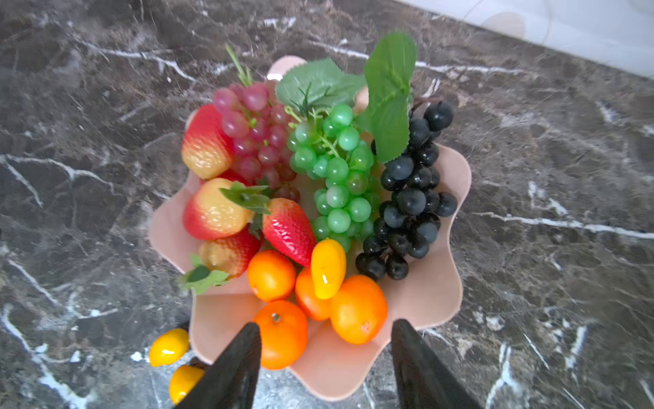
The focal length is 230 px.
Report fingertip-to-pink fruit bowl near x=336, y=368 range. I need it in cm. Don't use digits.

Nine centimetres

